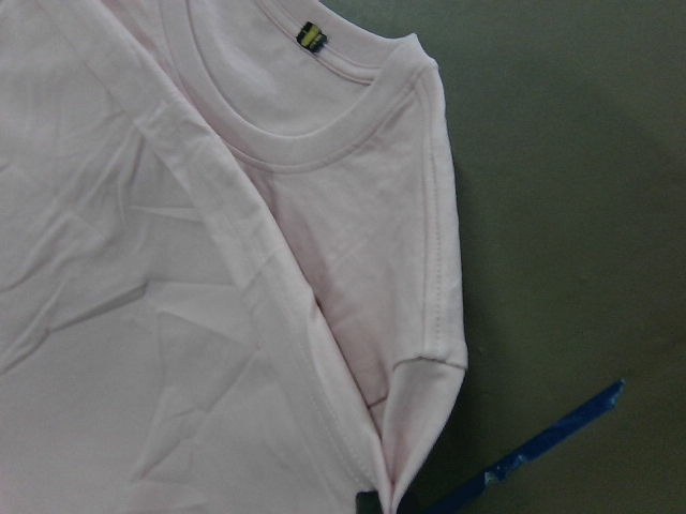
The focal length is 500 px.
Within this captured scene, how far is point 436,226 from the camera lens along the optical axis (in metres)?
0.22

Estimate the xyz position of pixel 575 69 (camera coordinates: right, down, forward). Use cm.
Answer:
(11.8, -9.6, 25.4)

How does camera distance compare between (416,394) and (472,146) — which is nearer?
(416,394)

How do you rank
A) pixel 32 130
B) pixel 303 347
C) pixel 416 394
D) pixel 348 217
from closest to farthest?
pixel 416 394
pixel 303 347
pixel 348 217
pixel 32 130

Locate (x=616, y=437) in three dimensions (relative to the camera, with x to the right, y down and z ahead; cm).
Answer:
(14.0, 9.3, 25.3)

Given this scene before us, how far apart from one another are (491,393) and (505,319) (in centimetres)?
4.0

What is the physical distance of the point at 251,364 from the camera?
0.858ft

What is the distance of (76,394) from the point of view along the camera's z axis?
301mm

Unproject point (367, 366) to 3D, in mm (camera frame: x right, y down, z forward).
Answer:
(11, 54, 238)

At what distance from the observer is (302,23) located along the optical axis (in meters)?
0.27

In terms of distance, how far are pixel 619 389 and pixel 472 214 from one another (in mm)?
116

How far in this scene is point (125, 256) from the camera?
0.952 feet

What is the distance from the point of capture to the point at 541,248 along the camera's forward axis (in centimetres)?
25.9

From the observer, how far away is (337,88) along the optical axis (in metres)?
0.26

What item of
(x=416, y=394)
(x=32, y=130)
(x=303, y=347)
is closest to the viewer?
(x=416, y=394)

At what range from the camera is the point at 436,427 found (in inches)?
7.18

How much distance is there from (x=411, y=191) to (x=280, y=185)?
0.07 m

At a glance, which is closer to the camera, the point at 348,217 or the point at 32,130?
the point at 348,217

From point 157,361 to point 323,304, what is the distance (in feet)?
0.36

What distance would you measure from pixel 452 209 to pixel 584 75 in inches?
4.18

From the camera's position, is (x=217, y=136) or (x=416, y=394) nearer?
(x=416, y=394)

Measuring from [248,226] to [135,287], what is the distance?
0.283 feet

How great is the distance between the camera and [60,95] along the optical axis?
11.73 inches
